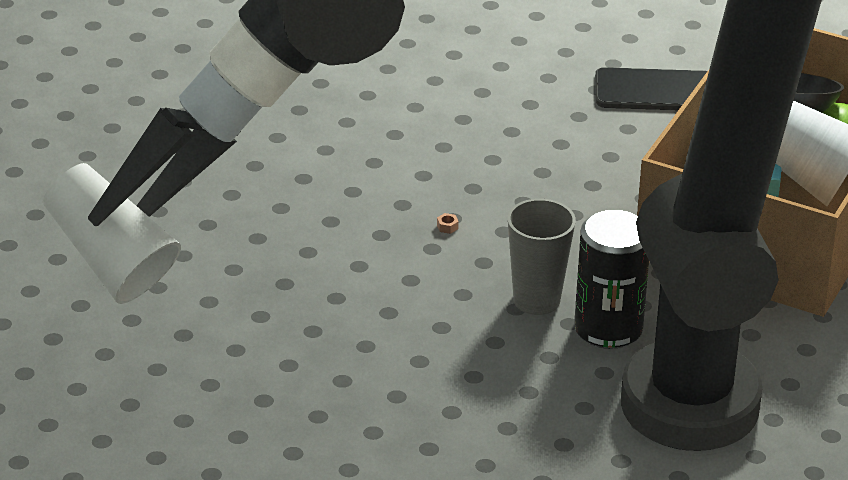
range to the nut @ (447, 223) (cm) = 275
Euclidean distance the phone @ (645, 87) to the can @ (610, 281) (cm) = 45
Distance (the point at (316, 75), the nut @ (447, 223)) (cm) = 31
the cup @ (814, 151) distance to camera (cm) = 268
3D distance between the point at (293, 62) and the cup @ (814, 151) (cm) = 69
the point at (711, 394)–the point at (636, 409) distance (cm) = 7
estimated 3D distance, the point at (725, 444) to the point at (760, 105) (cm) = 36
